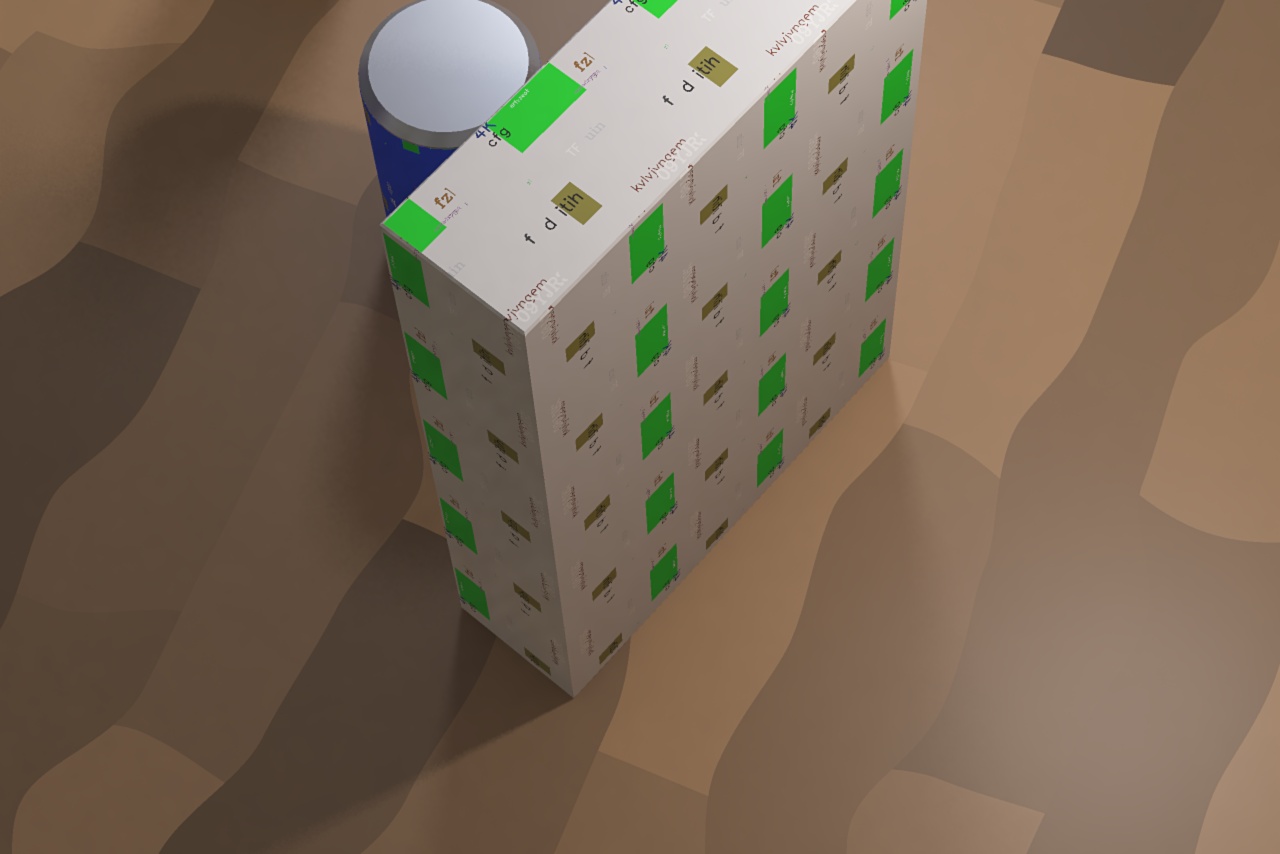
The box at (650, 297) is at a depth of 34.5 inches.
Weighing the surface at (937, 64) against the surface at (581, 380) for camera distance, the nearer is the surface at (581, 380).
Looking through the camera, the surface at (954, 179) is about 45.8 inches away.
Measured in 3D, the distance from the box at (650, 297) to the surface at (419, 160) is 7.9 inches.
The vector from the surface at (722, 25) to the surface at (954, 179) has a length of 12.7 inches.
